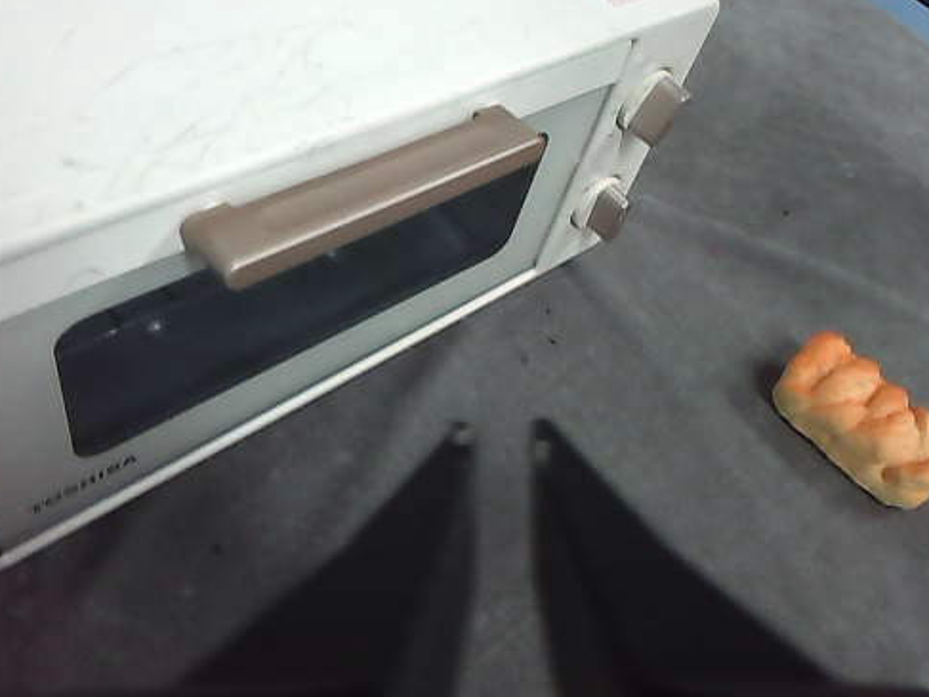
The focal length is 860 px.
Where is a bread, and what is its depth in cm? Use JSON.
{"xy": [870, 417], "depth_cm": 48.2}
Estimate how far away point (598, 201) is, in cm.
47.9
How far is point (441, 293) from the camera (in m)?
0.459
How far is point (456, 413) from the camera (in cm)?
46.6
